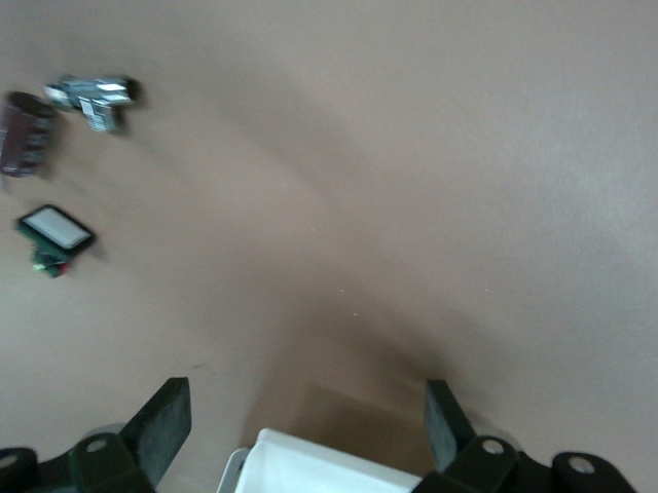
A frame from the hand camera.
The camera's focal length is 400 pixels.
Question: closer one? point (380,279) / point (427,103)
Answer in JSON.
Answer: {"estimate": "point (427,103)"}

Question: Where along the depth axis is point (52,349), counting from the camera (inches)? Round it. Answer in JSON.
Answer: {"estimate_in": 17}

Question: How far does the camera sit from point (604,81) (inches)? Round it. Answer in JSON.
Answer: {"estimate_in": 10}

